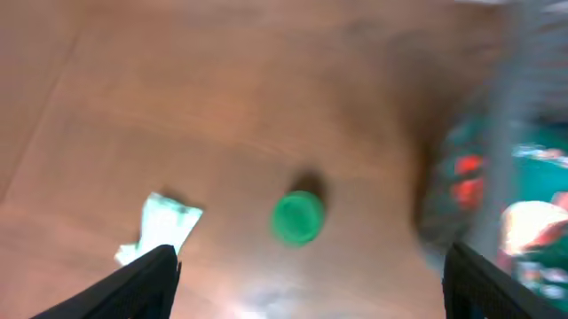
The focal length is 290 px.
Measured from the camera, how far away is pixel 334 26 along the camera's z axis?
50.5 cm

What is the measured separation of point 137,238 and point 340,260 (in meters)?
0.327

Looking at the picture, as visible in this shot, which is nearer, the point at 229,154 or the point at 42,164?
the point at 229,154

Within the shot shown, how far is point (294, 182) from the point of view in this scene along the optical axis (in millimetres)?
456

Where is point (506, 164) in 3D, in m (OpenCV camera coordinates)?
(0.178, 0.004, 0.230)

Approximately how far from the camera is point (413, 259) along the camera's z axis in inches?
16.22

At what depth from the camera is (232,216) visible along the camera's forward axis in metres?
0.457

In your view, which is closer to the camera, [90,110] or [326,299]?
[326,299]

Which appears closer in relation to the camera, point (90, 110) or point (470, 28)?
point (470, 28)

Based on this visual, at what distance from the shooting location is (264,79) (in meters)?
0.500

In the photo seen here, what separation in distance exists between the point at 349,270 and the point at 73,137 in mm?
533

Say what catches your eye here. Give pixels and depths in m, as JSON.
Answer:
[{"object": "crumpled pale wrapper", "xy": [164, 225], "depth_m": 0.459}, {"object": "green-lidded jar", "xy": [297, 217], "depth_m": 0.363}]

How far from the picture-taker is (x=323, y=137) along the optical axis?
46.6cm

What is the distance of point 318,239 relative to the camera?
1.424ft

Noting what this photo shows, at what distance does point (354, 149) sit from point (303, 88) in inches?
5.32

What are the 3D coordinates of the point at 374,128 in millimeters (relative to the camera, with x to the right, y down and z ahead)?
(140, -49, 459)

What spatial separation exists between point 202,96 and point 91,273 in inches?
13.62

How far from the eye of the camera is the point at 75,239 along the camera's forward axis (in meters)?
0.481
